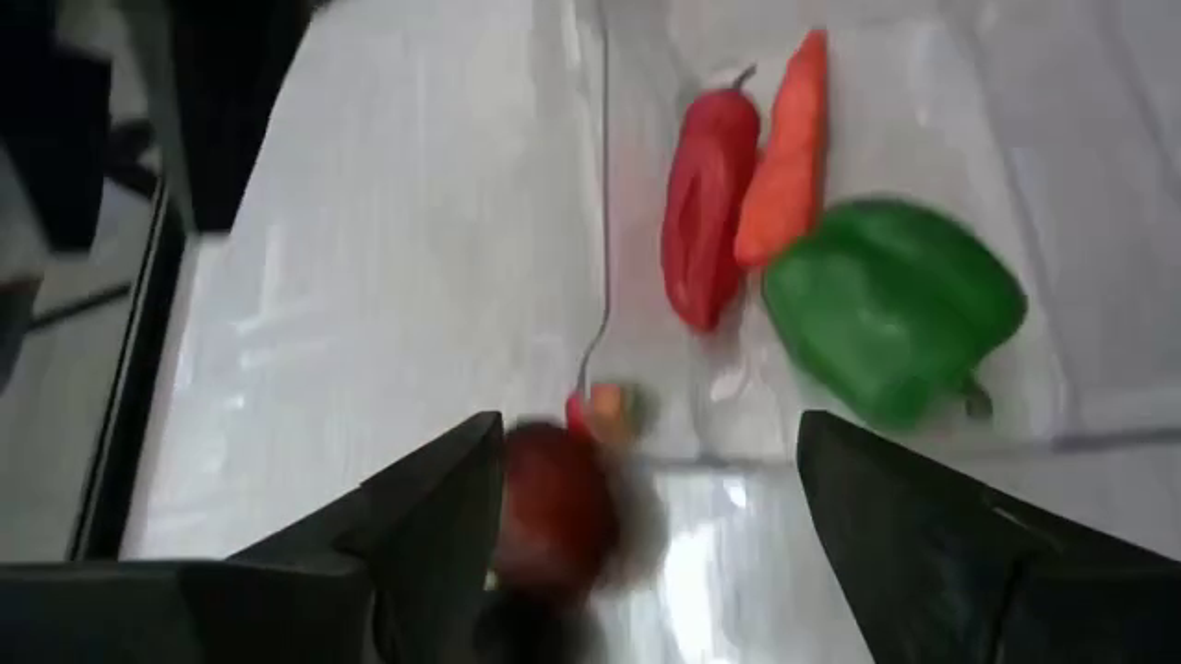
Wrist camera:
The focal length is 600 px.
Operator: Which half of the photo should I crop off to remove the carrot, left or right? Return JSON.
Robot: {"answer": "right"}
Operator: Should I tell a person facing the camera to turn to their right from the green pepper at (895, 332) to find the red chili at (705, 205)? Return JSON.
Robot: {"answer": "yes"}
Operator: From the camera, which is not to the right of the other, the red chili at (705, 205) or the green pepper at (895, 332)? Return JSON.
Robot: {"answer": "the red chili"}
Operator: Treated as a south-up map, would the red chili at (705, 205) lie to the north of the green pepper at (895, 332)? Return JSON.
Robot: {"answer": "no"}
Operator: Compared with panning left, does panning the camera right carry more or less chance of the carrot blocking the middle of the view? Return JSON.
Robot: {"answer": "more"}
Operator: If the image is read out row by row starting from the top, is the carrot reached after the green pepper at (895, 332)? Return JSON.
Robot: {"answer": "no"}
